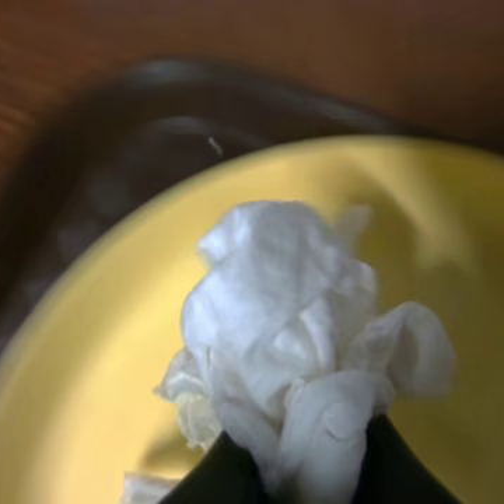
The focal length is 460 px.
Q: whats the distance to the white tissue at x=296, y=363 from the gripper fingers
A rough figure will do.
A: 2 cm.
